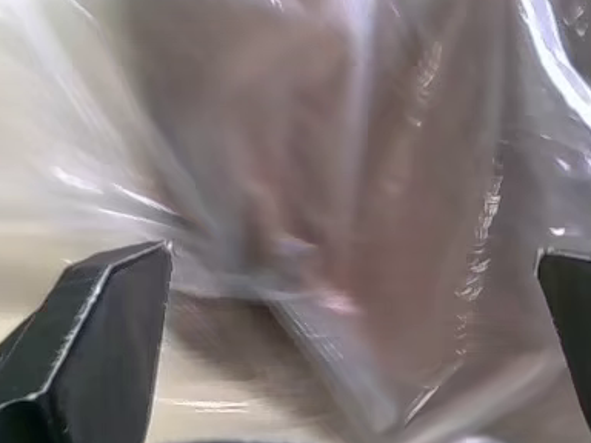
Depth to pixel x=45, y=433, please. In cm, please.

6.0 cm.

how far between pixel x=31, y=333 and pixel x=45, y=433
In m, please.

0.012 m.

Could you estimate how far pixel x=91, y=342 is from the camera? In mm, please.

69 mm.

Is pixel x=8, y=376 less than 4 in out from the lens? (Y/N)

Y.

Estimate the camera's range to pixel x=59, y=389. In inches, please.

2.4 in.

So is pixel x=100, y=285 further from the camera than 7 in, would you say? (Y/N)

N.

